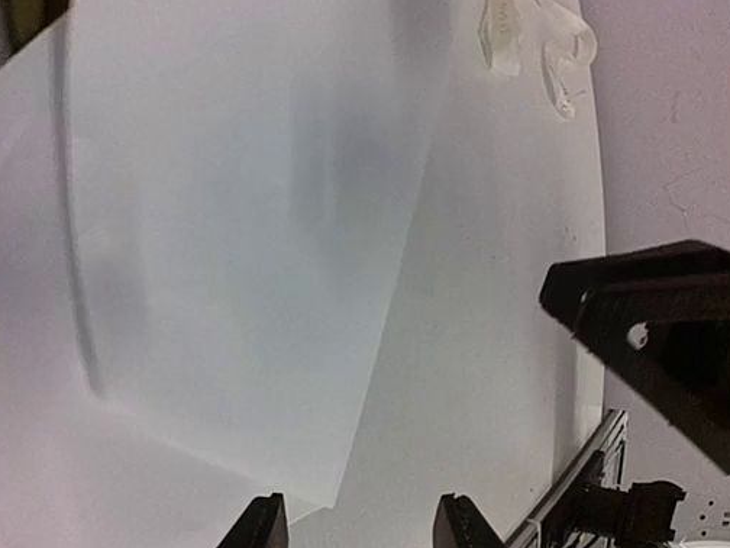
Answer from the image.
Distance between end-effector fingertips and the paper located at (x=258, y=71)?
19.4 cm

